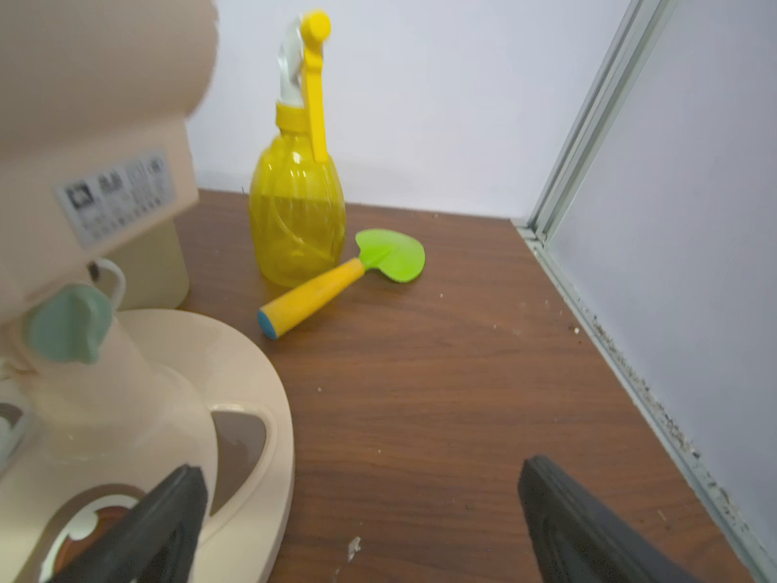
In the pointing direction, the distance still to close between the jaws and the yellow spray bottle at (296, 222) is 20.7 centimeters.
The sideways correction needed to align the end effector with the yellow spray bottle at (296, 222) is 4.1 centimeters left.
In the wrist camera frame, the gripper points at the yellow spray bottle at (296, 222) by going up.
